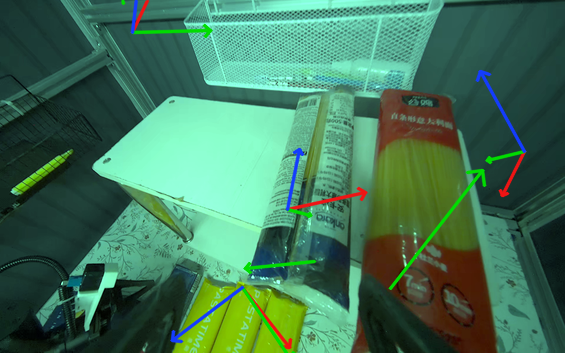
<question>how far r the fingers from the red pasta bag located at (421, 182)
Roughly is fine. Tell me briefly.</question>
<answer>Approximately 163 mm.</answer>
